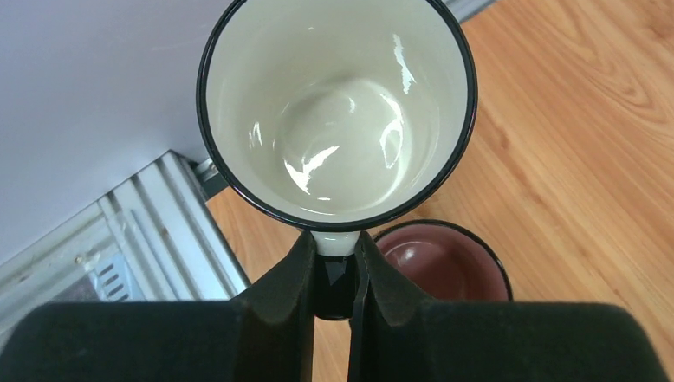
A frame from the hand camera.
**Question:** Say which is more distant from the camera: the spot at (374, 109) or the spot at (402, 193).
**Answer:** the spot at (374, 109)

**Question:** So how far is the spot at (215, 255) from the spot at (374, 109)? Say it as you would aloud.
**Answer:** twenty-six centimetres

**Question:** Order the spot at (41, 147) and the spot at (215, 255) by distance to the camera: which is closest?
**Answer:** the spot at (41, 147)

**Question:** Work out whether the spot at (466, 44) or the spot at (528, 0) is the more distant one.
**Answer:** the spot at (528, 0)

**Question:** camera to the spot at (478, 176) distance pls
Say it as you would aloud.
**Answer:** thirty-two centimetres

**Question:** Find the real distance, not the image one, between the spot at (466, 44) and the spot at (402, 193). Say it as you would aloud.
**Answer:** five centimetres

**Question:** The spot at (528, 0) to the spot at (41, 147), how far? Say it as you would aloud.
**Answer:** forty-three centimetres

